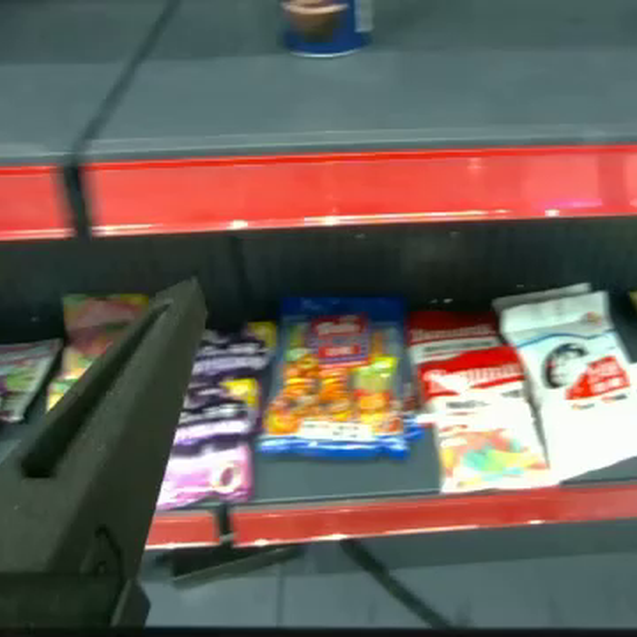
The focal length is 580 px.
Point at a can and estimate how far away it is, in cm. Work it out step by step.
Location: (337, 36)
Endpoints: (285, 28), (370, 28)
Apparent span = 370 − 285 = 85 px
True span ≈ 6.1 cm
Distance from the camera = focal length × true span / apparent span = 580 × 6.1 / 85 = 41.6 cm
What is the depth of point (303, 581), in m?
0.949
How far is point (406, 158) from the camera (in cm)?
31.9
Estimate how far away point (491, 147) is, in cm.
32.2
